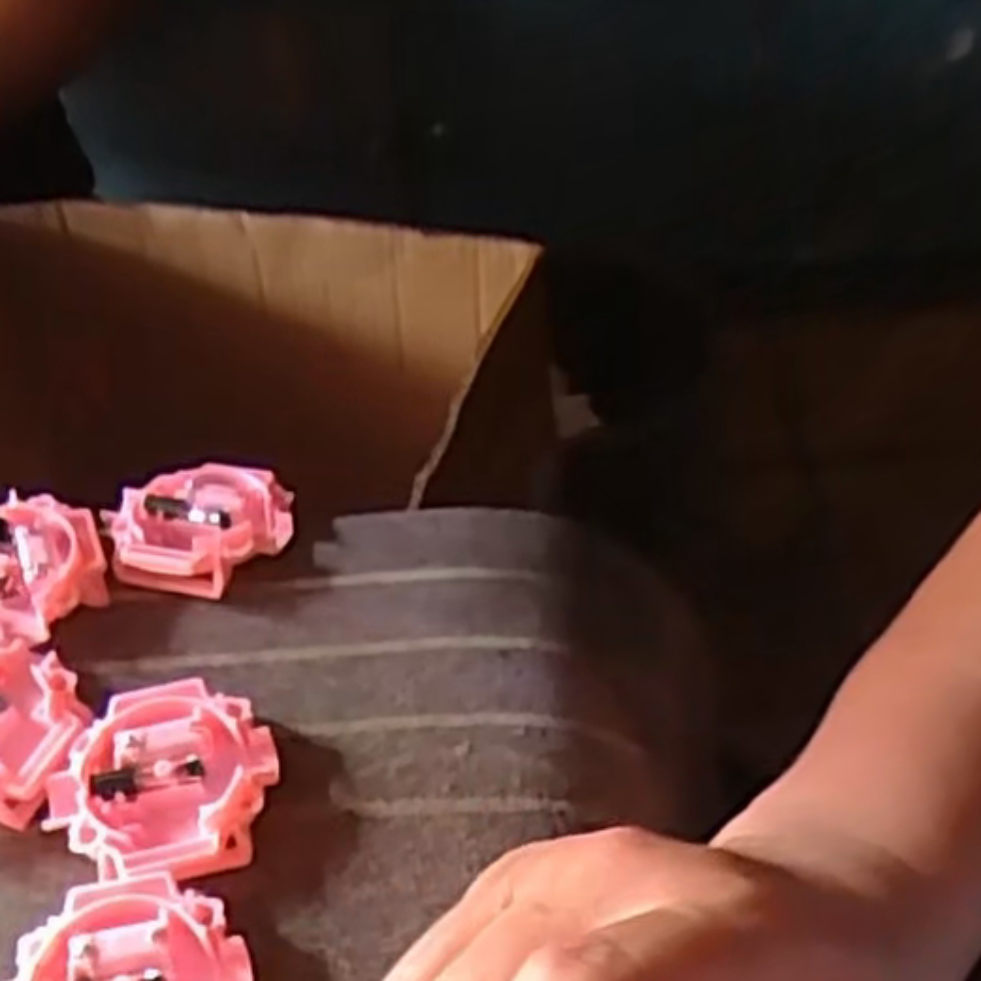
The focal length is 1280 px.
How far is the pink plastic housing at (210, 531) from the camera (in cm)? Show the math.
Edges: (105, 531), (294, 531)
Real size: about 5.5 cm
Apparent size = 294 - 105 = 189 px
Distance from the camera = focal length * real size / apparent size = 1280 * 5.5 / 189 = 37.2 cm
